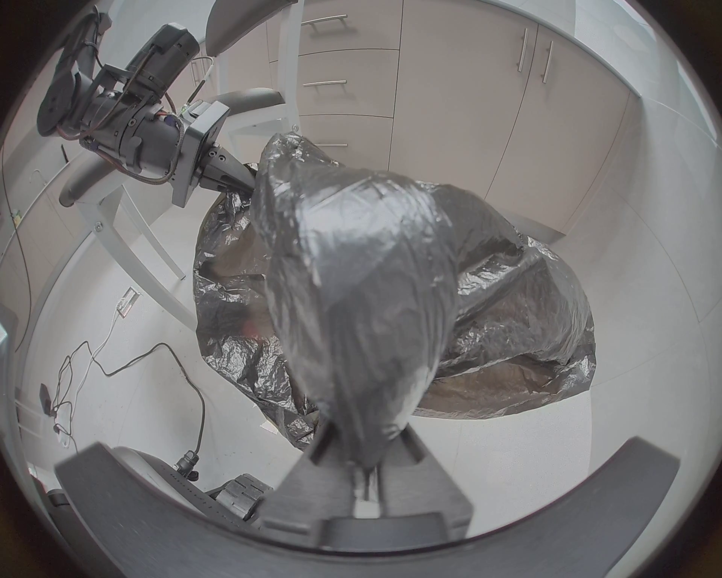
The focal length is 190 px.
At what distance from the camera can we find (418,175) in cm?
63.8

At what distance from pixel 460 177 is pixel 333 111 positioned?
50.2 cm

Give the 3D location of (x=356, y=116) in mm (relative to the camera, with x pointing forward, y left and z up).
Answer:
(523, 14, 583)

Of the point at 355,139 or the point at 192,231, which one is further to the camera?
the point at 192,231

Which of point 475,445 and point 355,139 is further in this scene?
point 355,139

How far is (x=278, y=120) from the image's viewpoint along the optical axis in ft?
0.854

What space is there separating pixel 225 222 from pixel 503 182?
0.804 metres

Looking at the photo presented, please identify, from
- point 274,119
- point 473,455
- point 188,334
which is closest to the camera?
point 274,119

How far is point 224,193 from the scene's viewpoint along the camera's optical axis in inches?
6.11

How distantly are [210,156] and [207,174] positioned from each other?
0.68 inches

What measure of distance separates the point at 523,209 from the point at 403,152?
1.651 feet

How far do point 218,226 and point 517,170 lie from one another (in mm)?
821

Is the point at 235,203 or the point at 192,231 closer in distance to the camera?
the point at 235,203

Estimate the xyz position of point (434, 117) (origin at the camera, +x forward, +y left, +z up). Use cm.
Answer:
(46.2, -23.0, 53.6)

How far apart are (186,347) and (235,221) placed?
460 mm

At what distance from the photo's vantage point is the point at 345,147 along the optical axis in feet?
2.052

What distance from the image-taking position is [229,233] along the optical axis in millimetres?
159

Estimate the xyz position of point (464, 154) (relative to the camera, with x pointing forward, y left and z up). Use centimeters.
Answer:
(51.9, -34.6, 45.1)

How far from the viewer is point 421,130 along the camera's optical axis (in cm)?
50.8

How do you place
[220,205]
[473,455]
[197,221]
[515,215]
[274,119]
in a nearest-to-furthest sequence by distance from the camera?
[220,205] → [274,119] → [473,455] → [515,215] → [197,221]

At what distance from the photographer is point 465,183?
60.0 cm

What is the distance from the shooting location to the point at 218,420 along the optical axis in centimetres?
30.6

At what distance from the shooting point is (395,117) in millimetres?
496
